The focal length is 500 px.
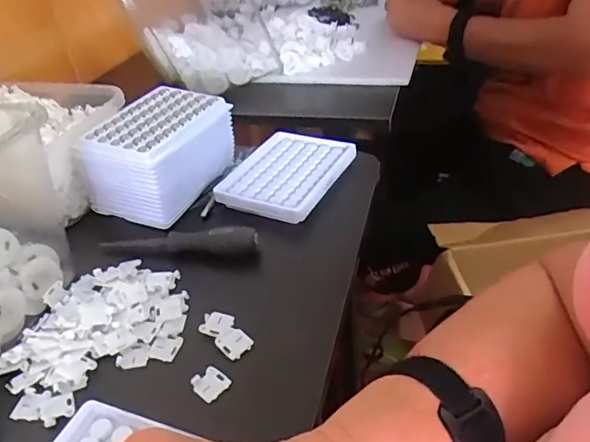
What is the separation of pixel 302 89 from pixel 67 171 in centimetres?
36.6

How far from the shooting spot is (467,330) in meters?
0.295

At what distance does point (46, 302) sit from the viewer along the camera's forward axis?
0.388m

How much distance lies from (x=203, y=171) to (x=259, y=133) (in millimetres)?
204

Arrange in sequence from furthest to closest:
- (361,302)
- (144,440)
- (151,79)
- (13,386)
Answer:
(361,302) > (151,79) > (13,386) > (144,440)

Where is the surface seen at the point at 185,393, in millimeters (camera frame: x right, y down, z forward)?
(-71, 111, 320)

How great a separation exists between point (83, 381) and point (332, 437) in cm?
20.0

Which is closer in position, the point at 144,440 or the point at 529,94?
the point at 144,440

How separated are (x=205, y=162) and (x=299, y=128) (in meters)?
0.202

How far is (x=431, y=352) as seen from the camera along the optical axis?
0.276 m

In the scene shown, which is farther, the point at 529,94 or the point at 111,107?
the point at 529,94

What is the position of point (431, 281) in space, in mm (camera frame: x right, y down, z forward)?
(186, 83, 676)

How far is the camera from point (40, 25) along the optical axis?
2.406 ft

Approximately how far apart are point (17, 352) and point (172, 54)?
0.416 m

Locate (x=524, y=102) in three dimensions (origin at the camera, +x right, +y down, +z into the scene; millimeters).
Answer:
(360, -187, 779)

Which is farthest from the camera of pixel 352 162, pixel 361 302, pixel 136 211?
pixel 361 302

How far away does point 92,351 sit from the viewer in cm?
35.4

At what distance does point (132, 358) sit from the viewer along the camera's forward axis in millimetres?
348

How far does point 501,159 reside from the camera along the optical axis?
78.6 cm

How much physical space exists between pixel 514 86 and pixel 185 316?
0.651m

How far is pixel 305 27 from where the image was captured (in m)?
0.746

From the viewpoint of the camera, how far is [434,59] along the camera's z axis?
2.818 ft

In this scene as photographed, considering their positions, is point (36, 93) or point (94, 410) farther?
point (36, 93)
